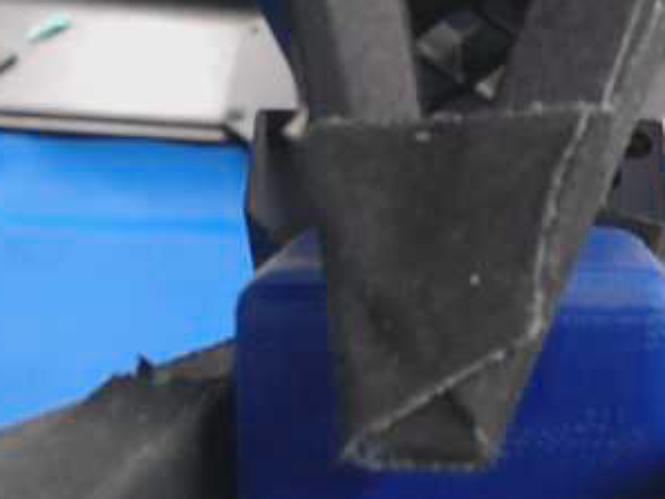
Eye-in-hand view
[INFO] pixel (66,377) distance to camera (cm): 58.9
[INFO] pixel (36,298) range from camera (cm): 62.3
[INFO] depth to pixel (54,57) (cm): 77.0
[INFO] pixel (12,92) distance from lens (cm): 74.5
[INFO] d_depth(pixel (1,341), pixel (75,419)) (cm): 47.6
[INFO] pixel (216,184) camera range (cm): 67.3
